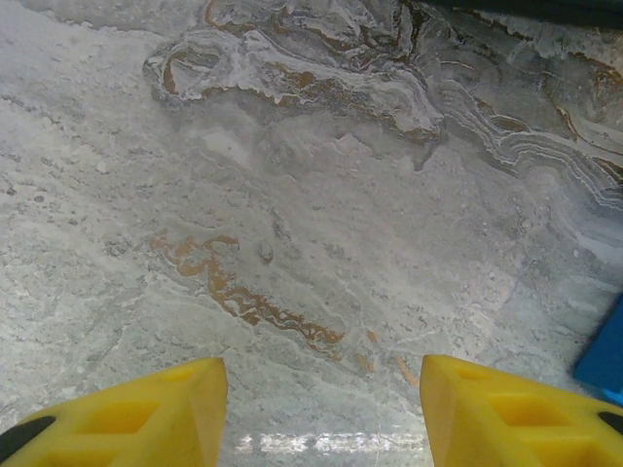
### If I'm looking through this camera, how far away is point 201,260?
0.126 m

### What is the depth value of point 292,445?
0.129 m

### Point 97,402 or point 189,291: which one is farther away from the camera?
point 189,291

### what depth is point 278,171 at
0.132 m

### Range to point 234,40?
0.131 m

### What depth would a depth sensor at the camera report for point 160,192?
0.125 m

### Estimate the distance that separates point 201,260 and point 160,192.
0.026 m

